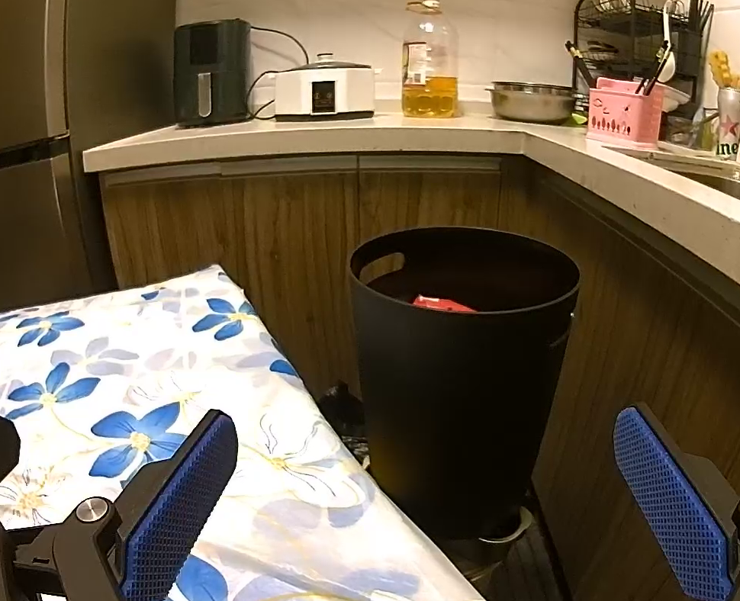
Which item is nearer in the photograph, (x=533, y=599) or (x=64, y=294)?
(x=533, y=599)

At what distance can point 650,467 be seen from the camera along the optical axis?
0.274ft

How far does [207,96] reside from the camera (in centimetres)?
109.7

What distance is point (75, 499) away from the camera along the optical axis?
252 mm

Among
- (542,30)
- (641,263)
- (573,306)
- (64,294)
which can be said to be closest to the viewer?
(573,306)

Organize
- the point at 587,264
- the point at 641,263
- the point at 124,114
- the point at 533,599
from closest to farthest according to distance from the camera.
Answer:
the point at 641,263 → the point at 587,264 → the point at 533,599 → the point at 124,114

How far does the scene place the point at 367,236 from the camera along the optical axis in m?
0.980

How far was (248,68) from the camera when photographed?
1193 millimetres

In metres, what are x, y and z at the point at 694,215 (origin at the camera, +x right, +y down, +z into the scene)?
(0.291, -0.076, 0.339)

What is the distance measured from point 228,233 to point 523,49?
106.9 centimetres

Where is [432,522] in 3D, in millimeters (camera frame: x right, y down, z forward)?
(64, 247, 470)

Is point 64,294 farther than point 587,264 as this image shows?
Yes

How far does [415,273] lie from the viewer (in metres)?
0.545

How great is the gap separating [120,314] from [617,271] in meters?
0.638

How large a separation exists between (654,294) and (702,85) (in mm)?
915

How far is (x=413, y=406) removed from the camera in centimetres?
40.0

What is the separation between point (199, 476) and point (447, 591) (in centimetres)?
19.1

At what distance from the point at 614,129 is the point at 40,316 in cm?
102.3

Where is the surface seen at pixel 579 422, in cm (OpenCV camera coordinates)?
(33.8, 20.3, 68.7)

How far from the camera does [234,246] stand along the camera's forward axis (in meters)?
0.993

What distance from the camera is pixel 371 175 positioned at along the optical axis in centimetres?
92.4

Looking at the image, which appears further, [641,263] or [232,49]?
[232,49]

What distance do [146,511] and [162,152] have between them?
0.977 meters
